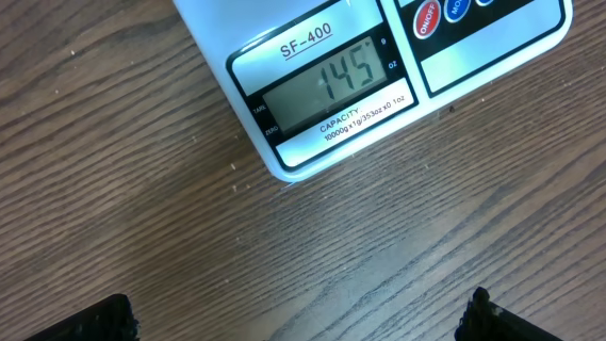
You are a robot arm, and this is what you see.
Prompt: How far should you strafe to line up with the scale seen at column 336, row 69 in inches?
Response: Right by 0.5 inches.

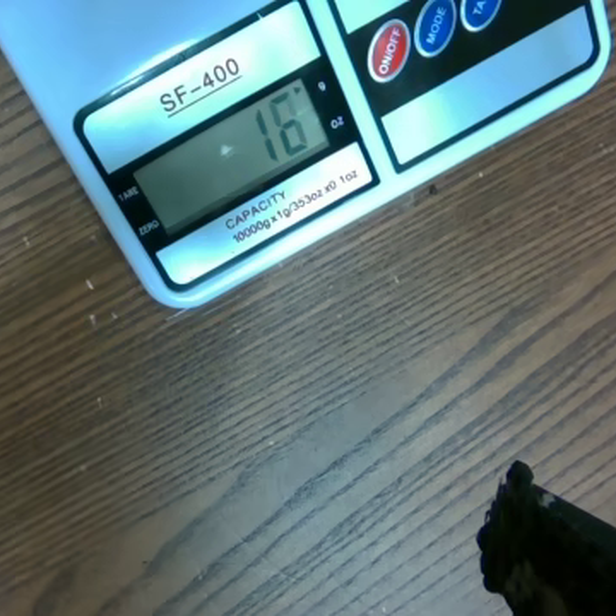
Prompt: How far should you strafe to line up with the display seen at column 271, row 136 in inches?
Response: Right by 0.4 inches.

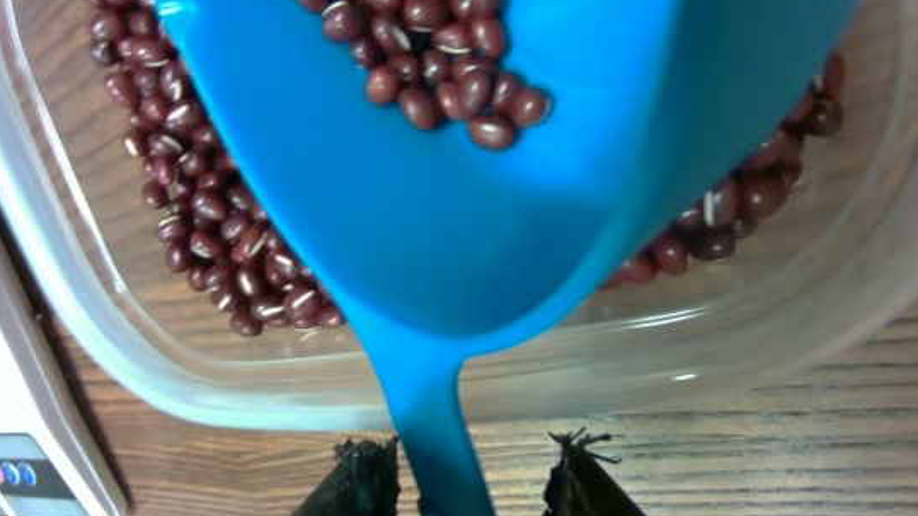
Prompt: How far should you strafe to line up with the scale seen at column 26, row 474 in inches?
Response: Left by 8.4 inches.

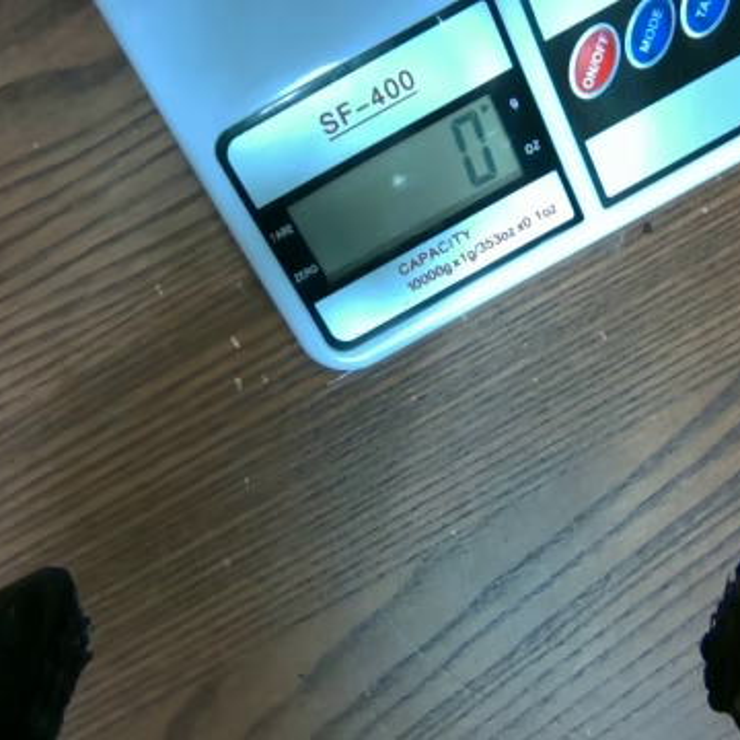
Prompt: How far should you strafe to line up with the scale seen at column 430, row 140 in inches?
Response: Right by 0.2 inches.

